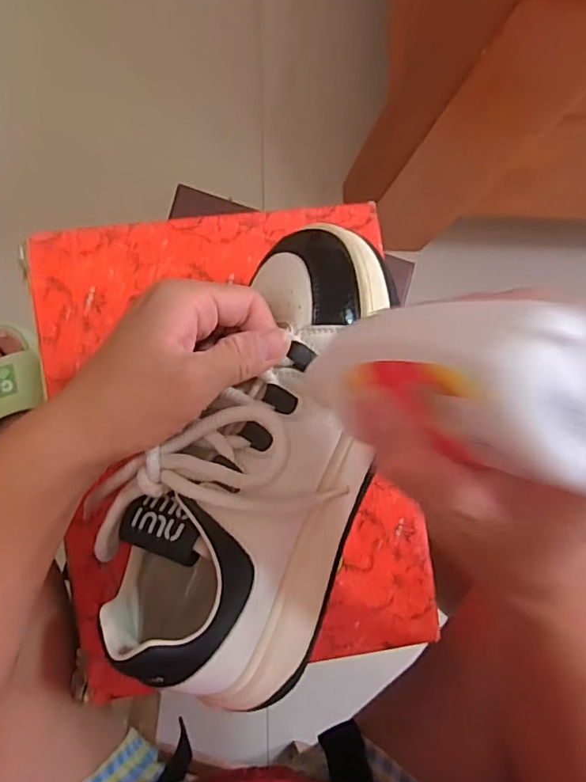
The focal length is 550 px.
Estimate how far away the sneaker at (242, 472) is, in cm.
26.7
